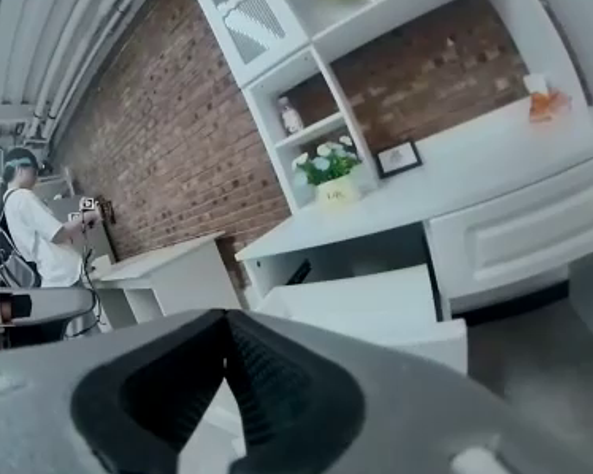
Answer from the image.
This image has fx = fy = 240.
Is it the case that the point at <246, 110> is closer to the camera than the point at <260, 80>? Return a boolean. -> false
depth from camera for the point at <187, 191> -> about 55.2 in
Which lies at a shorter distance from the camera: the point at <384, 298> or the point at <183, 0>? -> the point at <384, 298>
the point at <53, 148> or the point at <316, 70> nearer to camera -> the point at <316, 70>
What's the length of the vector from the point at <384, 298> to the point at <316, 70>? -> about 32.9 in
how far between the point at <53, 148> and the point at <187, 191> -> about 110.7 in
